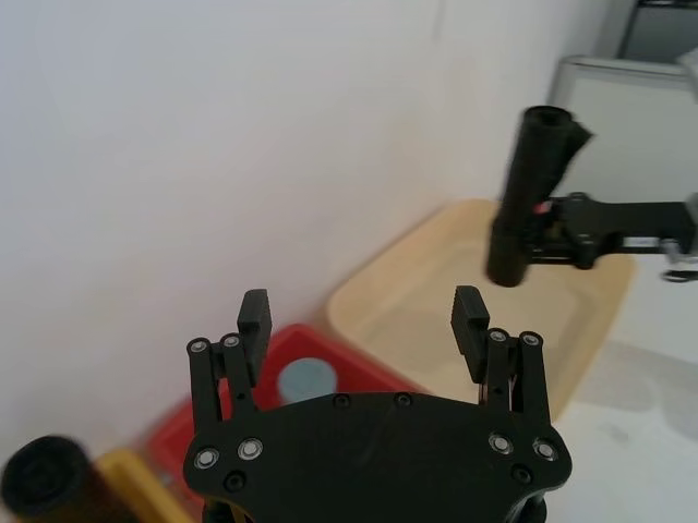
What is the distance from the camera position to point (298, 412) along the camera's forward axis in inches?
4.80

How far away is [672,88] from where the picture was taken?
756 millimetres

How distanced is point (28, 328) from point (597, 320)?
0.598 m

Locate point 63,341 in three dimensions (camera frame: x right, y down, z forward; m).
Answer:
(-0.176, 0.049, 0.263)

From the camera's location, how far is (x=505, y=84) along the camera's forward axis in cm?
66.8

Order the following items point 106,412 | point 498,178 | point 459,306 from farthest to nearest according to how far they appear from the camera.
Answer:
point 498,178 → point 106,412 → point 459,306

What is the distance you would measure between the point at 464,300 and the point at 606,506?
34.5cm

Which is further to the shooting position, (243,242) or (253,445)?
(243,242)

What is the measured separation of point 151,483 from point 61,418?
0.084 meters

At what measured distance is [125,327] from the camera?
0.973 feet

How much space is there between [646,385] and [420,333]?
0.866 ft

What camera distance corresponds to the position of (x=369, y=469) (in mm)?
107

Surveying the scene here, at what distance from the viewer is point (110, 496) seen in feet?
0.875

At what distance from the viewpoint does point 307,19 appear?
12.84 inches

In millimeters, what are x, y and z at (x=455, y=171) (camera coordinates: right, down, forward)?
(163, -139, 652)

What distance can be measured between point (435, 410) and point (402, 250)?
0.471 metres

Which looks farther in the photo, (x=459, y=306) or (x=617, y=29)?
(x=617, y=29)

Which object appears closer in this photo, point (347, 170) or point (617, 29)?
point (347, 170)

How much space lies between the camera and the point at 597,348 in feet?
1.548

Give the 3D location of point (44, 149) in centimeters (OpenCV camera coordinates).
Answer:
(-15.8, -5.9, 22.1)

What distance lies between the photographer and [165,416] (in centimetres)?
35.2

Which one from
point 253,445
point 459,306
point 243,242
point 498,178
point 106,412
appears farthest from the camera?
point 498,178

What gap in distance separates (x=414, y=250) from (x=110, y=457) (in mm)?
434
